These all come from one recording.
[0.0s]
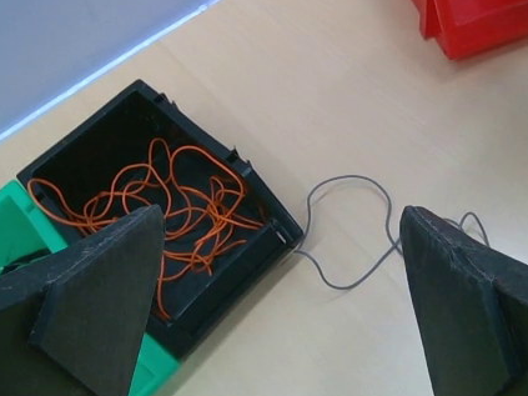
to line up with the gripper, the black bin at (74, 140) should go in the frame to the right.
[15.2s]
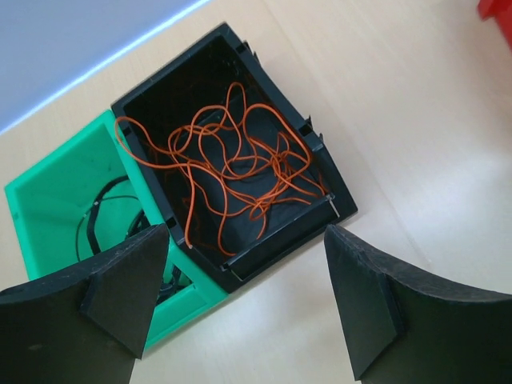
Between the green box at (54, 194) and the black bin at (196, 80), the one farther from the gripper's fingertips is the green box.
